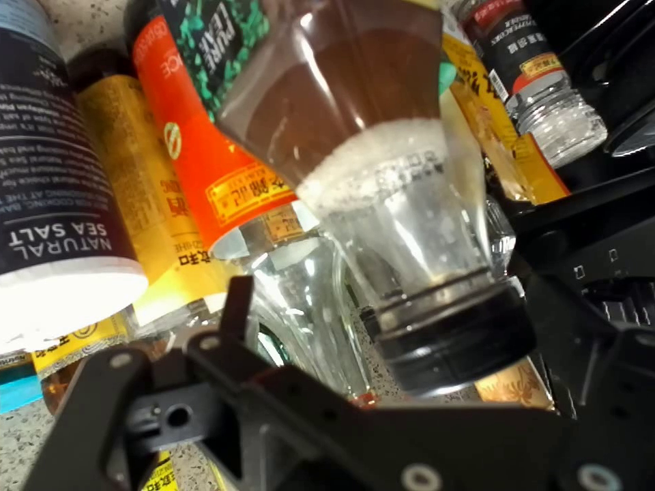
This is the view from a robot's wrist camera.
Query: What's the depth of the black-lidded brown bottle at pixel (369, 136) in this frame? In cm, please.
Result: Its depth is about 14.0 centimeters.
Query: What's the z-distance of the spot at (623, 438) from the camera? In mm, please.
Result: Maybe 80 millimeters.
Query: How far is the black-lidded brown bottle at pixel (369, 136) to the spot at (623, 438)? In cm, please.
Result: Around 9.1 centimeters.
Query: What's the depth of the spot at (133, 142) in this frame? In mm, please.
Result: About 251 millimeters from the camera.
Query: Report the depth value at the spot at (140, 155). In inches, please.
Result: 9.8 inches from the camera.
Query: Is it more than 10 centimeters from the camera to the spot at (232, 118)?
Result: Yep
